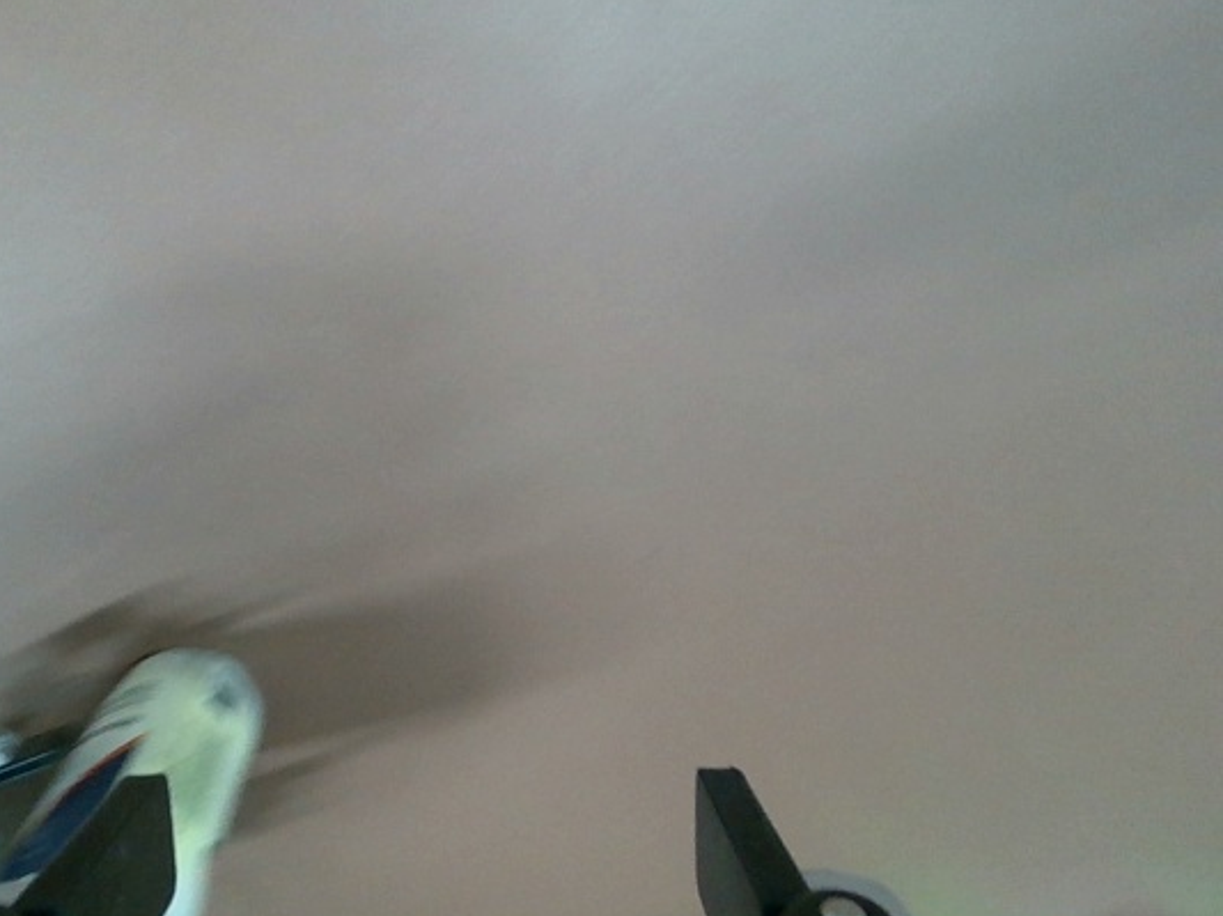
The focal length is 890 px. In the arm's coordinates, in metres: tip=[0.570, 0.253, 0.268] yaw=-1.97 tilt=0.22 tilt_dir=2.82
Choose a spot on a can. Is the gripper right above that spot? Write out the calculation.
Can: pixel (200, 740)
Spot straight below the gripper: (453, 402)
Error right in the picture ≈ -0.115 m
Error up in the picture ≈ -0.136 m
Picture right, in the arm's axes = (cos(yaw), sin(yaw)) = (cos(-1.97), sin(-1.97)) = (-0.389, -0.921)
Picture up, in the arm's axes = (-sin(yaw), cos(yaw)) = (0.921, -0.389)
Move = error right × picture right + error up × picture up = -0.115 × (-0.389, -0.921) + (-0.136) × (0.921, -0.389) = (-0.081, 0.159) m
Target = tip + move = (0.570, 0.253) + (-0.081, 0.159) = (0.489, 0.412) m
Length of the move = √((-0.081)² + 0.159²) = 0.178 m
Lined up (within 0.02 m)? 0.178 ≥ 0.02, so no
